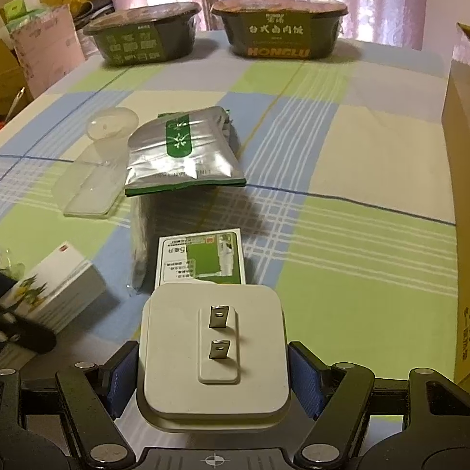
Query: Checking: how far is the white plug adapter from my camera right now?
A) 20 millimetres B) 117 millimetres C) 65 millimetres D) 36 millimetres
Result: B
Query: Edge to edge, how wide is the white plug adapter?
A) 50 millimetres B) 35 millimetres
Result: A
